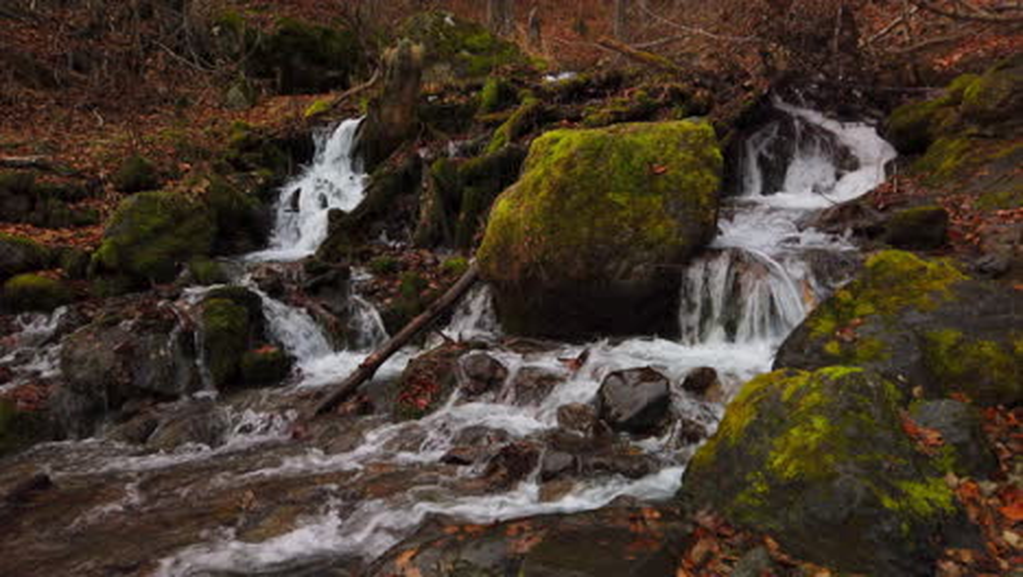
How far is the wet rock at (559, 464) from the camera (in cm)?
541.0
